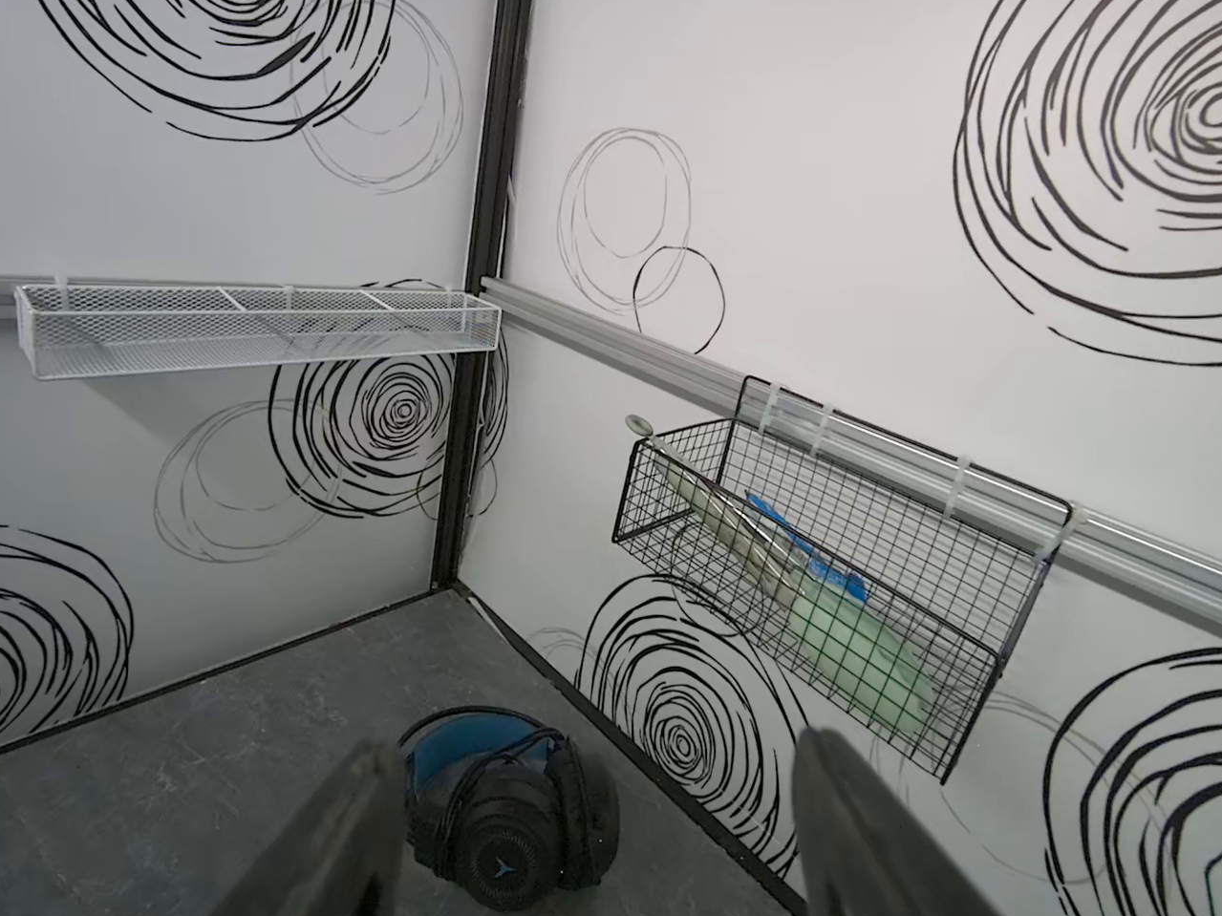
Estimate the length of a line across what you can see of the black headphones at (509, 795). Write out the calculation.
Real size ≈ 18.0 cm
Edge pixels: (501, 708), (521, 908)
Size in the image = √((521 − 501)² + (908 − 708)²) = 201 px
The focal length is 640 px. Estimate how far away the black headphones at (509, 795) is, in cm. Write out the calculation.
Depth = focal length × real size / size in the image = 640 × 18.0 / 201 = 57.3 cm
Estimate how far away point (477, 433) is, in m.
0.94
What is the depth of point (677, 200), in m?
0.67
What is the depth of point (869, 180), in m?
0.54
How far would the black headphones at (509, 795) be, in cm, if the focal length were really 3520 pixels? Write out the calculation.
Depth = focal length × real size / size in the image = 3520 × 18.0 / 201 = 315.2 cm
